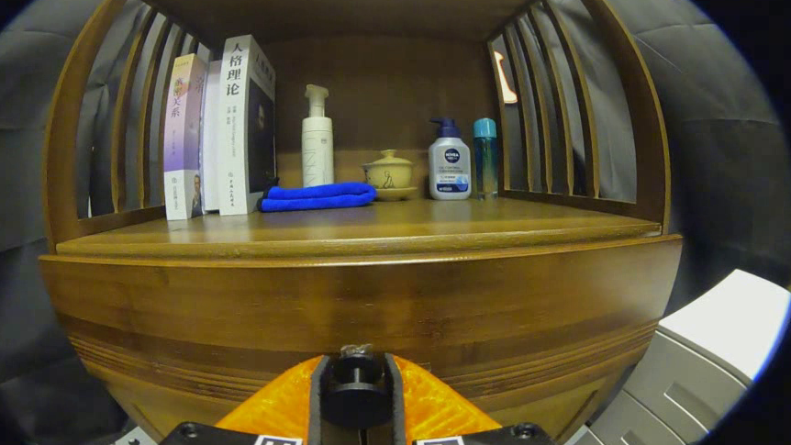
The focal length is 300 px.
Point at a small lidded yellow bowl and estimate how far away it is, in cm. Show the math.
Pixel: (391, 173)
Endpoints: (365, 177), (412, 173)
Size in the image = sqrt((412 - 365)^2 + (177 - 173)^2) = 47 px
Real size ≈ 6.7 cm
Distance = focal length * real size / size in the image = 300 * 6.7 / 47 = 42.8 cm
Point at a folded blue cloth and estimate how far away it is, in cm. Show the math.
Pixel: (318, 196)
Endpoints: (263, 200), (375, 193)
Size in the image = sqrt((375 - 263)^2 + (200 - 193)^2) = 112 px
Real size ≈ 13.2 cm
Distance = focal length * real size / size in the image = 300 * 13.2 / 112 = 35.4 cm
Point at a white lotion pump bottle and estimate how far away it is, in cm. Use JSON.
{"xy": [450, 160], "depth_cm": 40.3}
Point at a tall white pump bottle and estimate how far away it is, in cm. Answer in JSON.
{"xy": [317, 139], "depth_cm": 38.0}
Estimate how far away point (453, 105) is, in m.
0.470
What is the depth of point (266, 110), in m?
0.400
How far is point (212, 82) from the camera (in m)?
0.303
